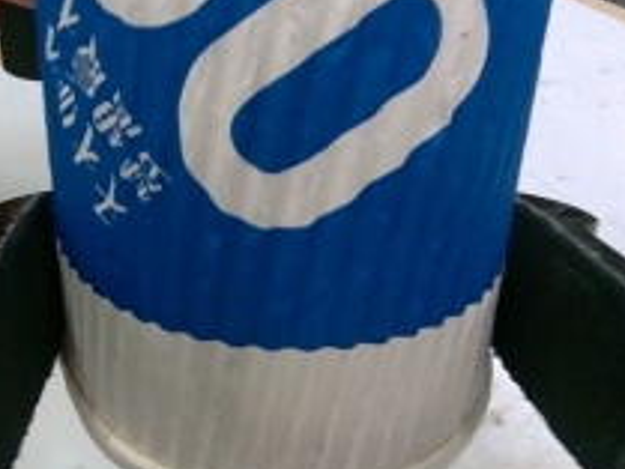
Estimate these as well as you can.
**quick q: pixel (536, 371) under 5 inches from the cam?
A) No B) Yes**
B)

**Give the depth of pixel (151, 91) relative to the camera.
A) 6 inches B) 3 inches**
B)

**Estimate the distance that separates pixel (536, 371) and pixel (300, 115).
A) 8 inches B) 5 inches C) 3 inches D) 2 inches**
D)

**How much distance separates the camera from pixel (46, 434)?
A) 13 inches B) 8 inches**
B)

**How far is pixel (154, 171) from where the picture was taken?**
3 inches.

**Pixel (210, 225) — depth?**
3 inches.

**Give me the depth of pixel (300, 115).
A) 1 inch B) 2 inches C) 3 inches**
C)

